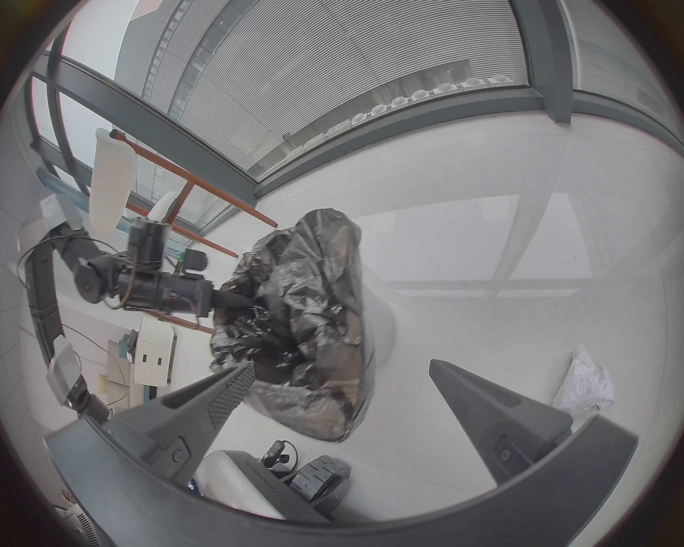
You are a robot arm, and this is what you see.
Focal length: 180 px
(1) Which has more distance from the camera: pixel (x=217, y=206) or pixel (x=433, y=335)?
1. pixel (x=433, y=335)
2. pixel (x=217, y=206)
Solution: 2.
(2) Can you tell how much farther the camera is from pixel (x=381, y=119) than from pixel (x=397, y=189)?
1. 0.045 meters
2. 0.022 meters
3. 0.094 meters
Solution: 3.
(3) Quick check: how far is pixel (x=436, y=212) from pixel (x=217, y=206)?
1. 1.662 meters
2. 3.478 meters
3. 7.277 meters
4. 0.794 meters
Solution: 1.
